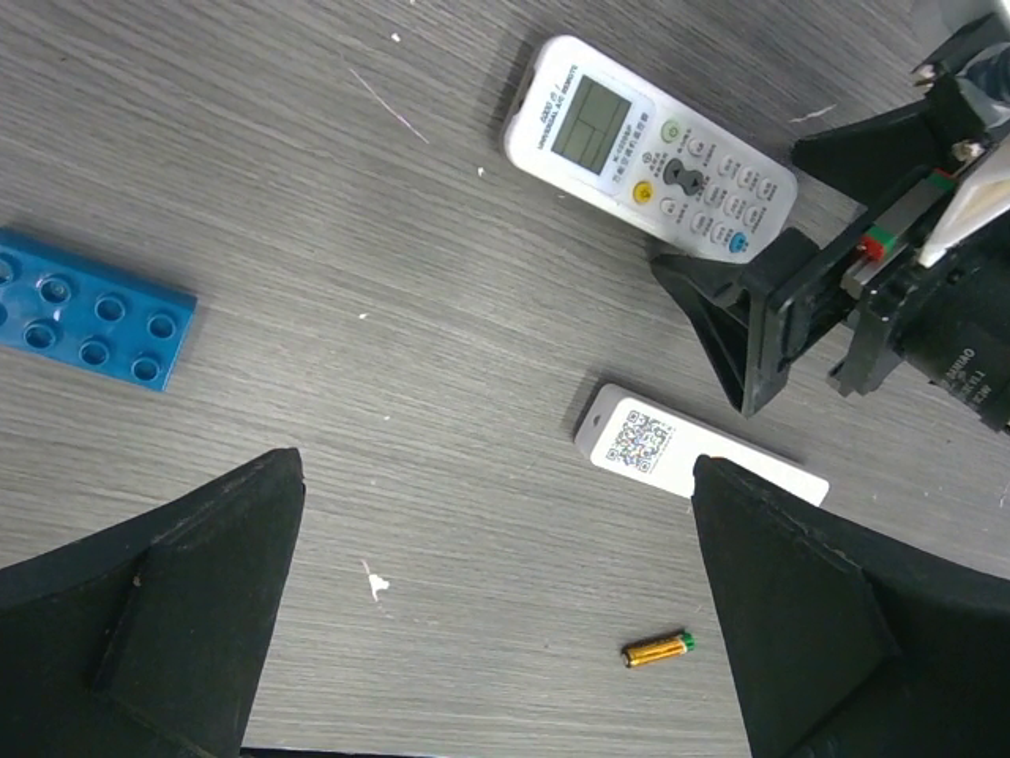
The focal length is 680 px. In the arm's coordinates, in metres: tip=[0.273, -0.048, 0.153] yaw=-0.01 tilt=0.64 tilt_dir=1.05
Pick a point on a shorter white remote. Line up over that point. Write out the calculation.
Shorter white remote: at (639, 441)
Going straight down, the gripper lands at: (377, 321)
Gap right in the image ≈ 0.113 m
Gap up in the image ≈ -0.060 m
Image right, in the arm's axes = (cos(yaw), sin(yaw)) = (cos(-0.01), sin(-0.01)) = (1.000, -0.010)
Image up, in the arm's axes = (-sin(yaw), cos(yaw)) = (0.010, 1.000)
Move = gap right × image right + gap up × image up = 0.113 × (1.000, -0.010) + (-0.060) × (0.010, 1.000) = (0.112, -0.061) m
Target = tip + move = (0.273, -0.048) + (0.112, -0.061) = (0.385, -0.109) m
Distance to move = √(0.112² + (-0.061)²) = 0.128 m
Lined up before the move (within 0.02 m)? 0.128 ≥ 0.02, so no
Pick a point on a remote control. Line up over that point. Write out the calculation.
Remote control: at (603, 135)
Going straight down, the gripper lands at: (377, 321)
Gap right in the image ≈ 0.084 m
Gap up in the image ≈ 0.071 m
Image right, in the arm's axes = (cos(yaw), sin(yaw)) = (cos(-0.01), sin(-0.01)) = (1.000, -0.010)
Image up, in the arm's axes = (-sin(yaw), cos(yaw)) = (0.010, 1.000)
Move = gap right × image right + gap up × image up = 0.084 × (1.000, -0.010) + 0.071 × (0.010, 1.000) = (0.085, 0.070) m
Target = tip + move = (0.273, -0.048) + (0.085, 0.070) = (0.358, 0.022) m
Distance to move = √(0.085² + 0.070²) = 0.110 m
Lined up before the move (within 0.02 m)? 0.110 ≥ 0.02, so no
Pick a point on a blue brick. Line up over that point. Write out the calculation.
Blue brick: at (49, 303)
Going straight down, the gripper lands at: (377, 321)
Gap right in the image ≈ -0.106 m
Gap up in the image ≈ 0.019 m
Image right, in the arm's axes = (cos(yaw), sin(yaw)) = (cos(-0.01), sin(-0.01)) = (1.000, -0.010)
Image up, in the arm's axes = (-sin(yaw), cos(yaw)) = (0.010, 1.000)
Move = gap right × image right + gap up × image up = -0.106 × (1.000, -0.010) + 0.019 × (0.010, 1.000) = (-0.106, 0.020) m
Target = tip + move = (0.273, -0.048) + (-0.106, 0.020) = (0.167, -0.028) m
Distance to move = √((-0.106)² + 0.020²) = 0.108 m
Lined up before the move (within 0.02 m)? 0.108 ≥ 0.02, so no
